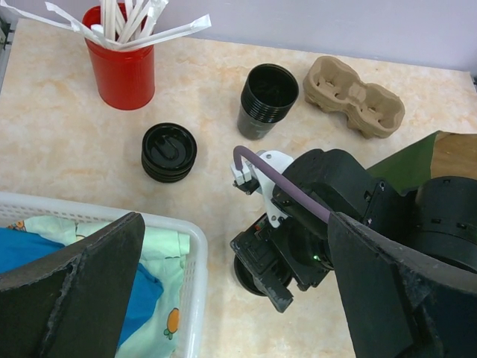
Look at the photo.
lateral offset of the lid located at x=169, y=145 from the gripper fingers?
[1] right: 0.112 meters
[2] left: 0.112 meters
2
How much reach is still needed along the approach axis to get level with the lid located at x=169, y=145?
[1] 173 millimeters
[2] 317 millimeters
2
